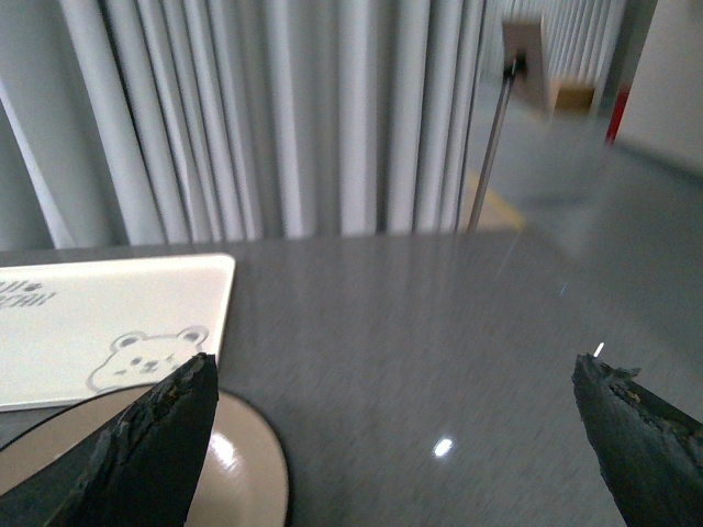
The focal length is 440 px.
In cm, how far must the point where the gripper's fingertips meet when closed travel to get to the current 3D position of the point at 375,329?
43.1

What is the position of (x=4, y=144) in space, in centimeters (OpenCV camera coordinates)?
(-49.7, -17.9, 62.1)

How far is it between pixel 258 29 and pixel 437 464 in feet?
1.849

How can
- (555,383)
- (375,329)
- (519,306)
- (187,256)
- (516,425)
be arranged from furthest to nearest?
(187,256) > (519,306) > (375,329) > (555,383) > (516,425)

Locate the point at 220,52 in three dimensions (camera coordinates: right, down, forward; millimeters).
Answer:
(-168, -278, 556)

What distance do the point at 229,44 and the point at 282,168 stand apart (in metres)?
0.187

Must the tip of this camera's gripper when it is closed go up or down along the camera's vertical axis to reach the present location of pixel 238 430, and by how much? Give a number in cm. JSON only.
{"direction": "down", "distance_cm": 10.1}

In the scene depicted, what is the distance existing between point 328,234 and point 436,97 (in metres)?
0.282

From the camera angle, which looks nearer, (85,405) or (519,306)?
(85,405)

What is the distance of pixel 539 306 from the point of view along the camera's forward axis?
0.582 m

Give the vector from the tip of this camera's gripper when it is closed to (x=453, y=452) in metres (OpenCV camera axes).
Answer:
(0.079, 0.136, 0.274)

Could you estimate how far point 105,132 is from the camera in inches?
23.59

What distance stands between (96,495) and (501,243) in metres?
0.759

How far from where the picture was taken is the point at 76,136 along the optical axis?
0.614 metres

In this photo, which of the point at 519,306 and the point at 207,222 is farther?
the point at 207,222

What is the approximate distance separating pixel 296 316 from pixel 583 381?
0.468 meters

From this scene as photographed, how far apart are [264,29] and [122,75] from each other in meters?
0.196

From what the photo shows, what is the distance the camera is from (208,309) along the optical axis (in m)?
0.551

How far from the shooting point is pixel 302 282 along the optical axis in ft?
2.042

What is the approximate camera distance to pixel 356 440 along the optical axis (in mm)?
383

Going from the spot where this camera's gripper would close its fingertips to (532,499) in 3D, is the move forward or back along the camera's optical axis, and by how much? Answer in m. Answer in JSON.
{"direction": "forward", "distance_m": 0.238}

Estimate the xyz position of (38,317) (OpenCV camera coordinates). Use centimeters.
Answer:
(-37.8, 5.9, 52.4)

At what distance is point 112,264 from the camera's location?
24.81 inches

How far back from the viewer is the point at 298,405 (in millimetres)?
417

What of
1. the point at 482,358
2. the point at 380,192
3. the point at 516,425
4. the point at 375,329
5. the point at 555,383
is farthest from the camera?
the point at 380,192

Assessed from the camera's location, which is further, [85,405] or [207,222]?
[207,222]

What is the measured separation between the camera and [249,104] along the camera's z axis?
61.0cm
